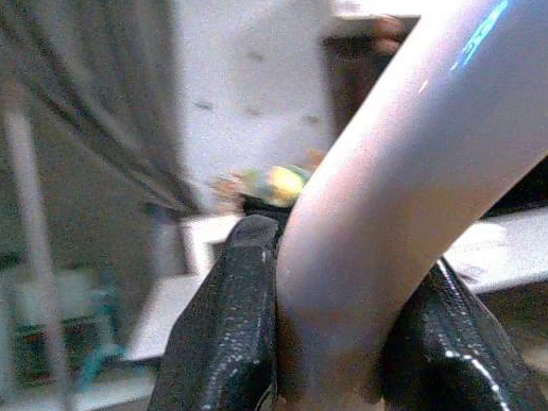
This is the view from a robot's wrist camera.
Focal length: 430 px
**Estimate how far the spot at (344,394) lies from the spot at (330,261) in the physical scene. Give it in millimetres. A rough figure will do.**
27 mm

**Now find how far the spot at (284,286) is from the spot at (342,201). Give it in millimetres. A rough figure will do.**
17 mm

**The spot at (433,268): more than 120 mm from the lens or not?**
No

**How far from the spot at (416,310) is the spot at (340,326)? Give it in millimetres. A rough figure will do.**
12 mm

